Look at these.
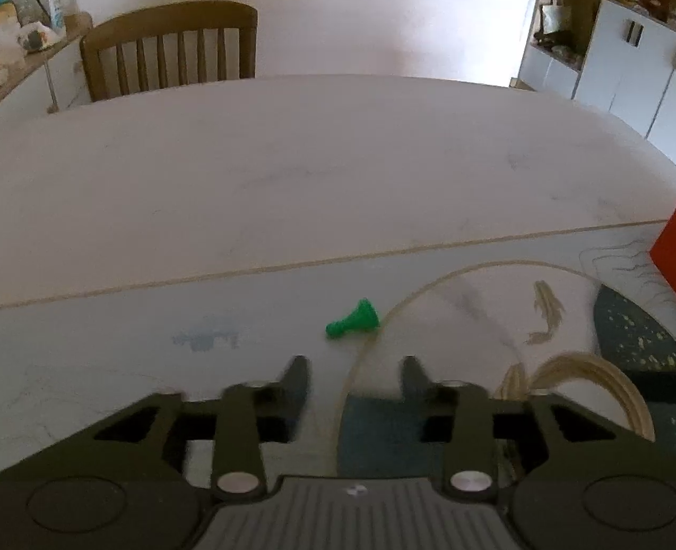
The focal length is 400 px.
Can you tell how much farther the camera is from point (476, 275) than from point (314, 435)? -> 2.7 inches
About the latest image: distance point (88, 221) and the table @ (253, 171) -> 5.1 inches
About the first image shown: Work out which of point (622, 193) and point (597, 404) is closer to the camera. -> point (597, 404)
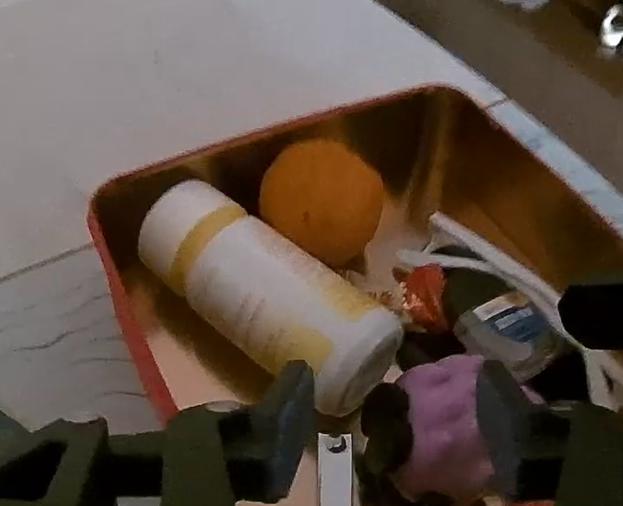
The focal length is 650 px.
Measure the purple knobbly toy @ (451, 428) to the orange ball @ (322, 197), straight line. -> 4.2 inches
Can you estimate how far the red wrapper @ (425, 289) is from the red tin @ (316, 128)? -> 3.4 inches
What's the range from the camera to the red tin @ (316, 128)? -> 11.3 inches
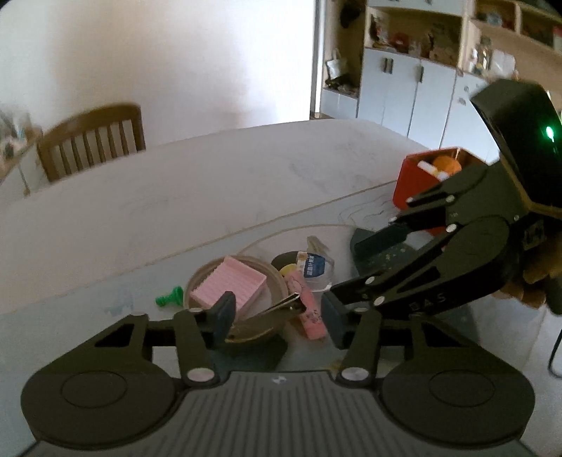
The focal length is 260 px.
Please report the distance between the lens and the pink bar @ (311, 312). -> 7.1 inches
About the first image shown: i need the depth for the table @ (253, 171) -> 11.3 inches
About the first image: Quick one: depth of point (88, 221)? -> 9.6 inches
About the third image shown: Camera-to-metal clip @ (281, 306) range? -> 6.4 inches
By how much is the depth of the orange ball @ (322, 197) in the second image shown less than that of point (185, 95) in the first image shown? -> 4.8 inches
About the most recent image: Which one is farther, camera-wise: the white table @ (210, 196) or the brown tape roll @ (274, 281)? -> the white table
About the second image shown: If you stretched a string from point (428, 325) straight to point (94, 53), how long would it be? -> 12.2 inches
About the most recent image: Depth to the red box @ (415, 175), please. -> 10.8 inches
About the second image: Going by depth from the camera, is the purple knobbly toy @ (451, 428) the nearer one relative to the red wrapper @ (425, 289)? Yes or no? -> yes
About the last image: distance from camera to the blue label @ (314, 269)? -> 8.4 inches
